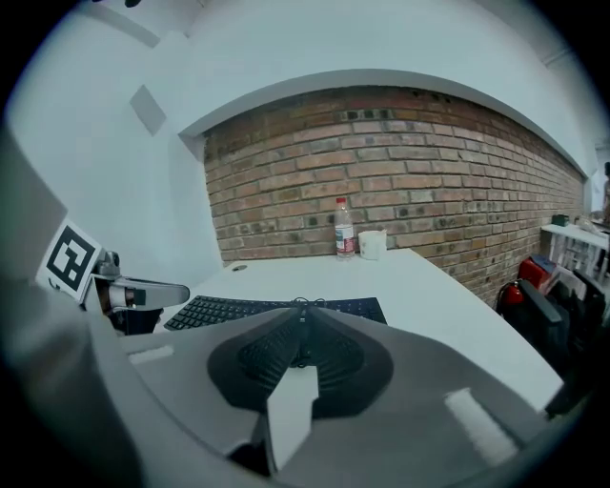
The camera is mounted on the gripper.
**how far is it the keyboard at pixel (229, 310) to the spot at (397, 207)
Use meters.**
~0.636 m

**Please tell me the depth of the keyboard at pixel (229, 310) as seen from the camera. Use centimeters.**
26.3 cm or so.

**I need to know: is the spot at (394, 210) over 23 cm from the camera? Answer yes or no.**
Yes

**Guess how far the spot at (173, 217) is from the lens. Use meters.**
It's roughly 0.473 m from the lens.

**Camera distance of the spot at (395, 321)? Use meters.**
Around 0.206 m.

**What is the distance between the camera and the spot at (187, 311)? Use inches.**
Approximately 10.3 in.

